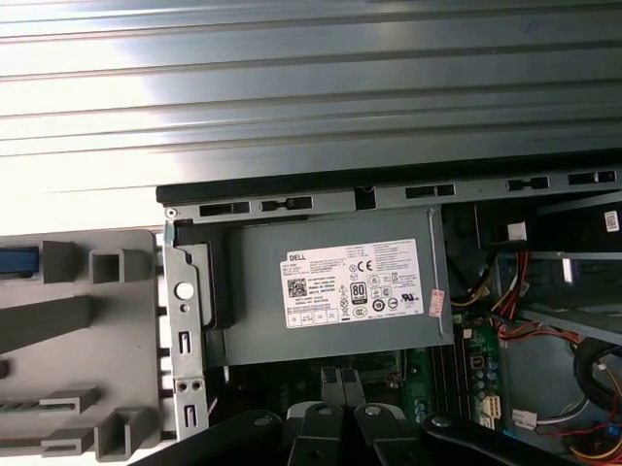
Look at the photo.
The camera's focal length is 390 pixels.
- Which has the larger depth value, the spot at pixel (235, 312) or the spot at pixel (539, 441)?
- the spot at pixel (539, 441)
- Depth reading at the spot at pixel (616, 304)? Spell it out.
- thirty-six centimetres
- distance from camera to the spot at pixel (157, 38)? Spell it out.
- thirty-eight centimetres
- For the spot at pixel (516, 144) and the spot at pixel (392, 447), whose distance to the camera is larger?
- the spot at pixel (516, 144)
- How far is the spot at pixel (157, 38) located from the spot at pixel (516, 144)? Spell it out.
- thirty-seven centimetres
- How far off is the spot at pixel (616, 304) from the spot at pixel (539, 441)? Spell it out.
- fifteen centimetres
